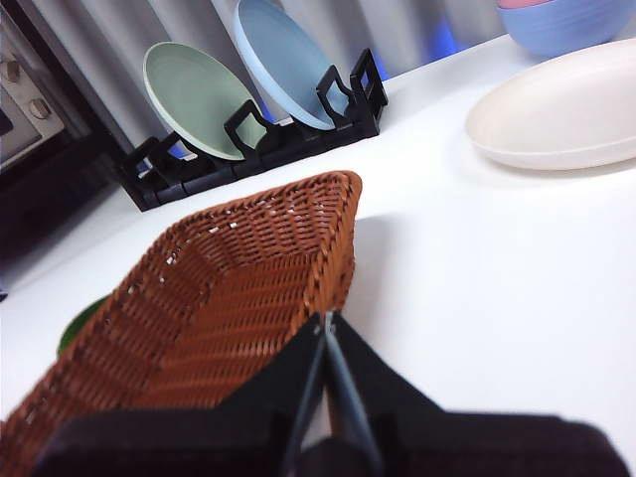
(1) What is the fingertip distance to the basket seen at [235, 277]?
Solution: About 27.7 centimeters.
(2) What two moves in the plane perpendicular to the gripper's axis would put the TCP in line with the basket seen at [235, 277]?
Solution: 8.0 centimeters to the left, 10.6 centimeters down.
